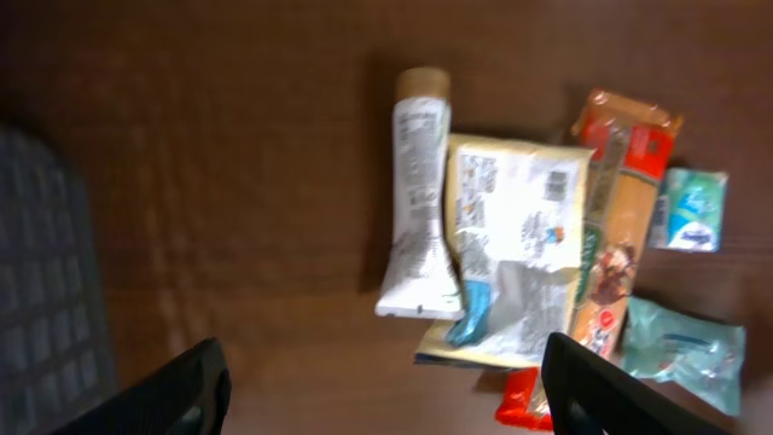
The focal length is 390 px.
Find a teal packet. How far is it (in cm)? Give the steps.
Location: (683, 349)
Edge pixels: (623, 339), (739, 371)
Span in the image = sqrt((739 - 623)**2 + (371 - 339)**2) = 120 px
Real span ~ 11.4 cm
Depth = focal length * real span / span in the image = 390 * 11.4 / 120 = 37.0 cm
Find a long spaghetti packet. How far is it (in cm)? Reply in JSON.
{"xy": [623, 127], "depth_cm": 35.2}
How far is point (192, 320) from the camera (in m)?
0.355
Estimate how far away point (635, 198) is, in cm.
34.8
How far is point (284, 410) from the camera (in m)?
0.360
